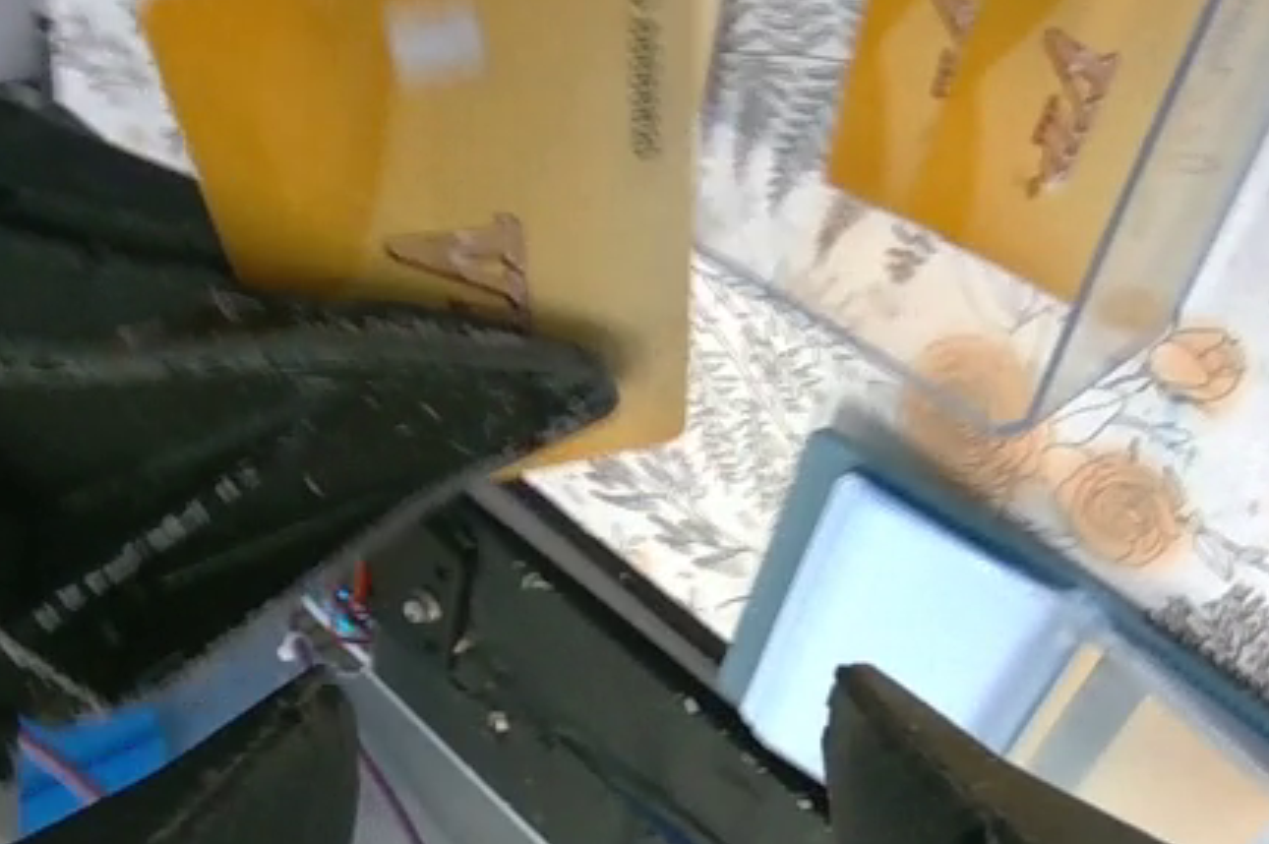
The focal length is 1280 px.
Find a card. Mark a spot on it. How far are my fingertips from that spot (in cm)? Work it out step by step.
Where the fingertips would meet: pixel (589, 686), depth ≈ 14.9 cm
Card: pixel (432, 92), depth ≈ 13.3 cm
Ahead = object depth - fingertip depth = 13.3 - 14.9 = -1.6 cm
Right of the fingertips ≈ -1.6 cm
Down from the fingertips ≈ -6.4 cm
Straight-line distance = sqrt(ahead^2 + right^2 + down^2) = sqrt((-1.6)^2 + (-1.6)^2 + (-6.4)^2) = 6.8 cm
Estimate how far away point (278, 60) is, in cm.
12.8
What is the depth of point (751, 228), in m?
0.337
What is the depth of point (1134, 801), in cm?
30.0
